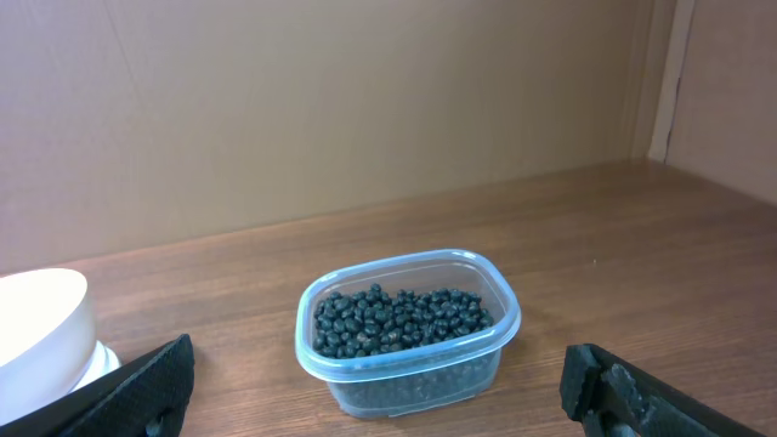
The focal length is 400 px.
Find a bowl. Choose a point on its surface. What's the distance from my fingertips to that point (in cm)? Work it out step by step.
Where the fingertips would meet: pixel (383, 362), depth ≈ 9.5 cm
Bowl: pixel (392, 384), depth ≈ 26.0 cm
Forward = object depth - fingertip depth = 26.0 - 9.5 = 16.5 cm
Right of the fingertips ≈ 0.6 cm
Down from the fingertips ≈ 7.5 cm
Total distance = sqrt(forward^2 + right^2 + down^2) = sqrt(16.5^2 + 0.6^2 + 7.5^2) = 18.1 cm
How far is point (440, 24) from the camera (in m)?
0.537
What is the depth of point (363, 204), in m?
0.639
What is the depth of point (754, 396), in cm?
26.6
